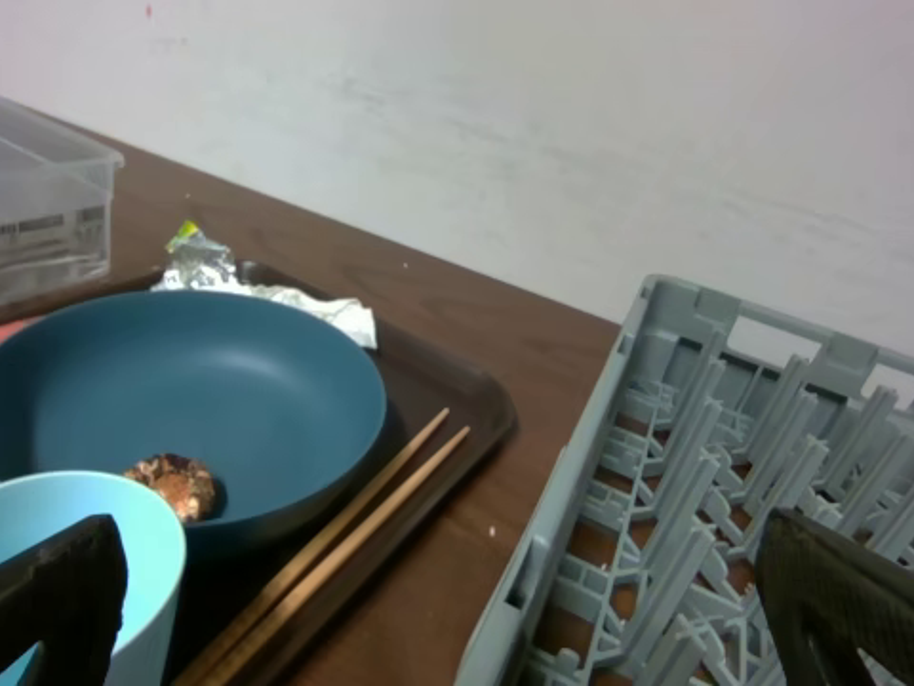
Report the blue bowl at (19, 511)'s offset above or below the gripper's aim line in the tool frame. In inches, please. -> down: 2.5 inches
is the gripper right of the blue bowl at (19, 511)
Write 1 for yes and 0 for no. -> 1
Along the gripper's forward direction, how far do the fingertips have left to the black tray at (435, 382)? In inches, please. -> ~13.1 inches
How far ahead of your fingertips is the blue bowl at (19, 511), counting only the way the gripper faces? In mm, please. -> ~86 millimetres
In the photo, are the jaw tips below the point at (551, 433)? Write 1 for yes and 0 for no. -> 1
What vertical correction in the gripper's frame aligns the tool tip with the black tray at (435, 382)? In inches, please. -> down: 5.8 inches
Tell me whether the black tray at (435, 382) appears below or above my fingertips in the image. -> above
